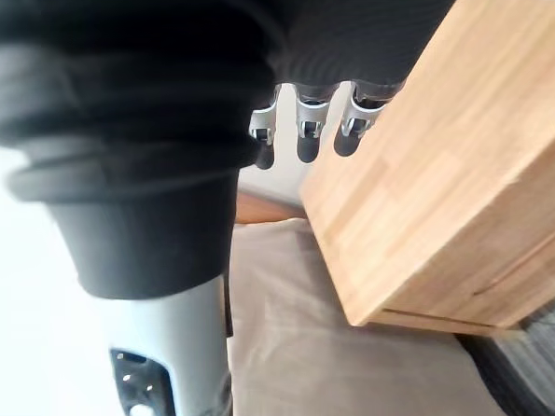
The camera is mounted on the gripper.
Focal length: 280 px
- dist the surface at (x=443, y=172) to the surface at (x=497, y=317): 37cm
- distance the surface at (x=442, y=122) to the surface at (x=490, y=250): 18cm
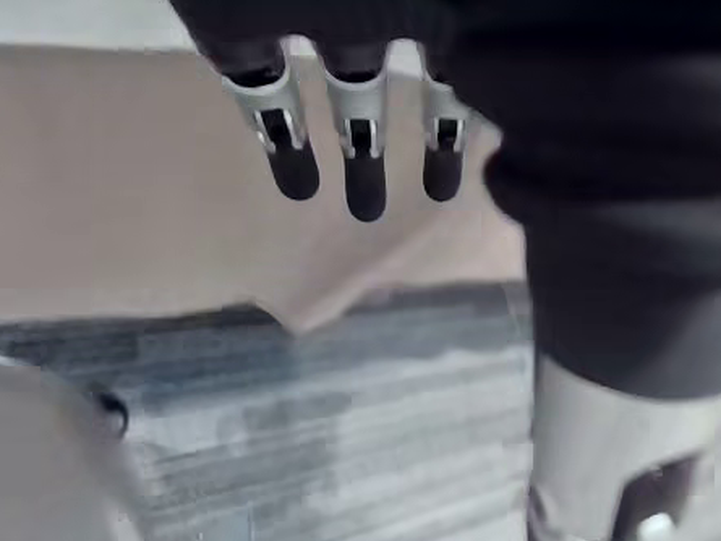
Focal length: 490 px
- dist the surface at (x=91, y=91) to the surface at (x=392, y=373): 57cm
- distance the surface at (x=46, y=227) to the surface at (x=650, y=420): 21cm
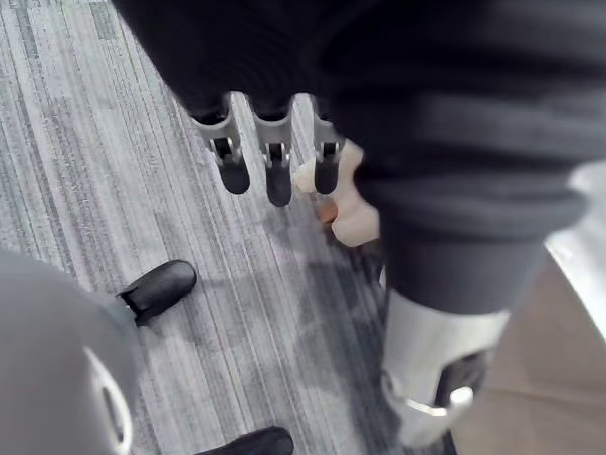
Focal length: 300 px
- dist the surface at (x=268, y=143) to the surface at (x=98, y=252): 51cm
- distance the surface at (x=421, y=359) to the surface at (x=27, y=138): 70cm
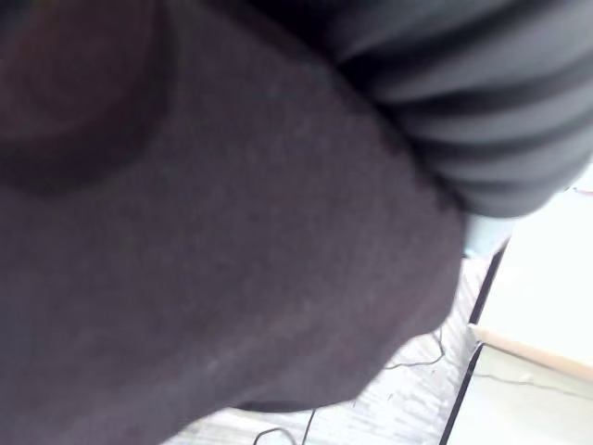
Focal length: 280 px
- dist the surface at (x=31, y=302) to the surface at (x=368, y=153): 7cm
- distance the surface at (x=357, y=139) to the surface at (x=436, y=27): 2cm
